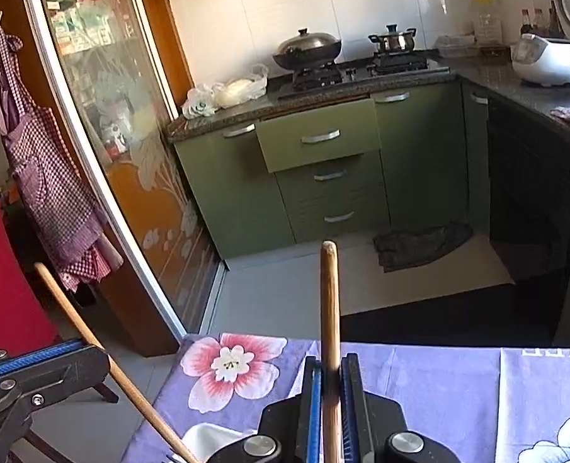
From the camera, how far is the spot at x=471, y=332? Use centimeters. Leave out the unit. 126.7
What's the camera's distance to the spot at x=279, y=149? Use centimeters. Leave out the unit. 155.1
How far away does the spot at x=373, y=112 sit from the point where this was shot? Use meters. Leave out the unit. 1.439
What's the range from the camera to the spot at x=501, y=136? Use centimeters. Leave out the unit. 116.1
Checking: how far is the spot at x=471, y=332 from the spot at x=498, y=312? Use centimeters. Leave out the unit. 14.7
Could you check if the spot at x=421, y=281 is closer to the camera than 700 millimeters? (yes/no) no
